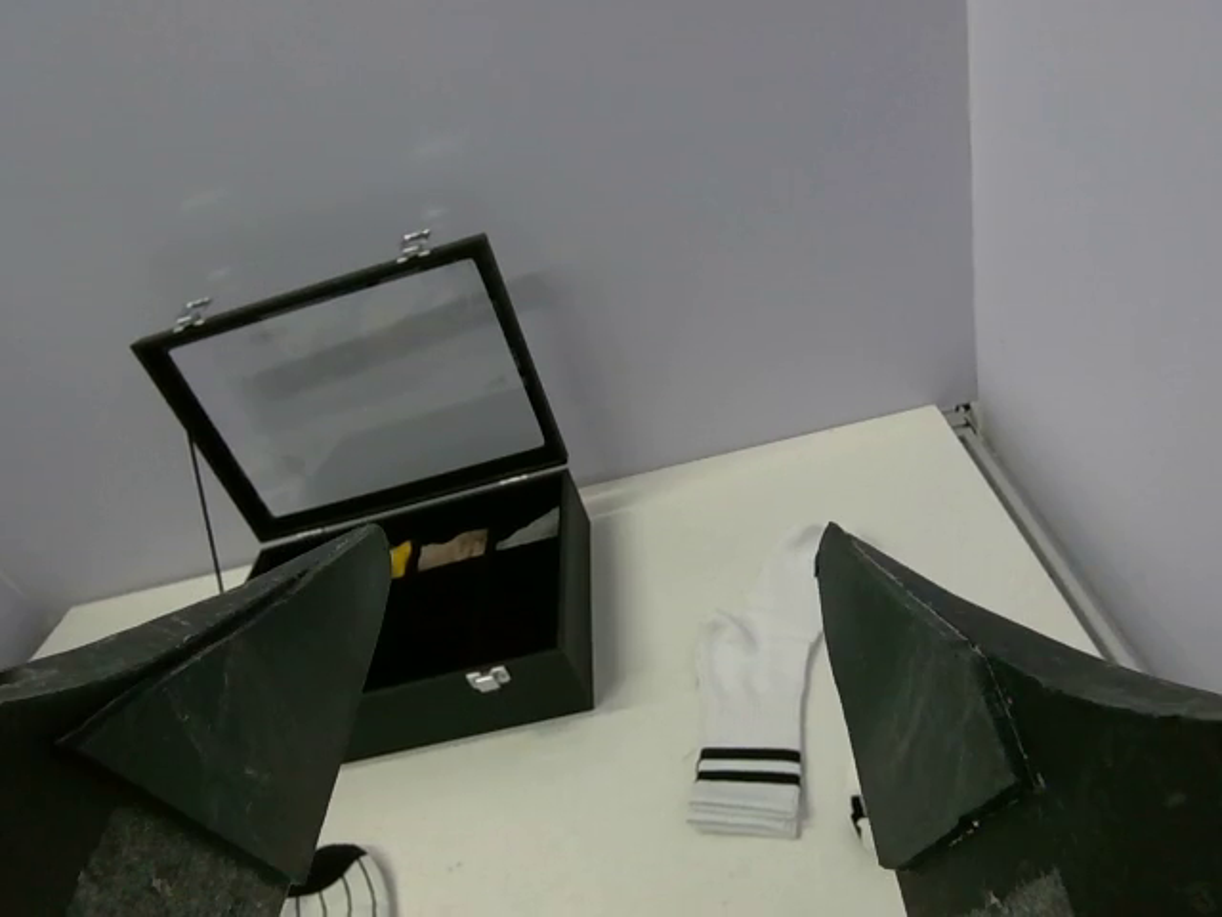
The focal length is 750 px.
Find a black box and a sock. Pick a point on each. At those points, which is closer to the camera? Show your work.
Black box: at (375, 392), depth ≈ 73.6 cm
Sock: at (753, 654), depth ≈ 59.9 cm
Comparison: 59.9 < 73.6
Answer: sock
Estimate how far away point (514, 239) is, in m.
0.691
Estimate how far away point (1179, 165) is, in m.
0.384
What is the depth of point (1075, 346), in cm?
53.9
